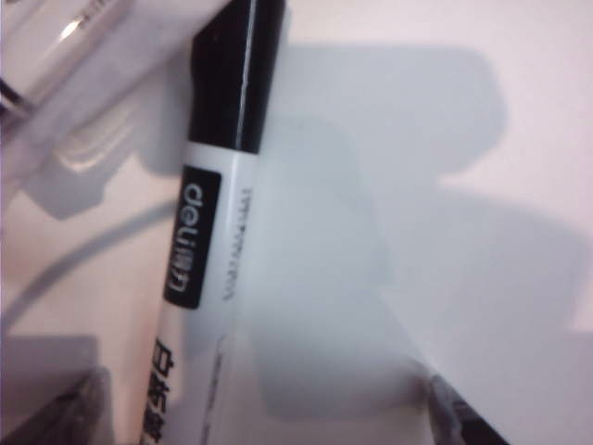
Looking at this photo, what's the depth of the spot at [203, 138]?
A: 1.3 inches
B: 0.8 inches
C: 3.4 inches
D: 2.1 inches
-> C
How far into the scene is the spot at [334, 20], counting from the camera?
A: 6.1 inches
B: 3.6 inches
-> B
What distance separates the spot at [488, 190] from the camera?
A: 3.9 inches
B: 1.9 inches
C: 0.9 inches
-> A
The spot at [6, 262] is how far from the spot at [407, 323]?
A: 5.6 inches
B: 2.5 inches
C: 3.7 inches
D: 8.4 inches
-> C
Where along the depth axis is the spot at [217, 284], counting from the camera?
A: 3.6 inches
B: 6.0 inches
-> A
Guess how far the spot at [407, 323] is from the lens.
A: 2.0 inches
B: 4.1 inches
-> B
